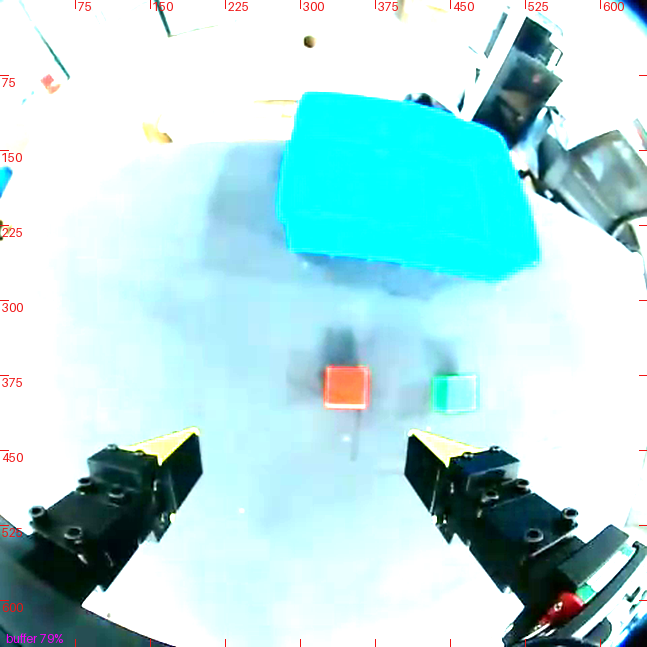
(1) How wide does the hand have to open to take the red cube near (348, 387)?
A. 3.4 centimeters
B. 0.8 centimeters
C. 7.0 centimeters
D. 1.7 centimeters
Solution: A
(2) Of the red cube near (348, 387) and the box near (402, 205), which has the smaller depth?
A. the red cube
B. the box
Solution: A
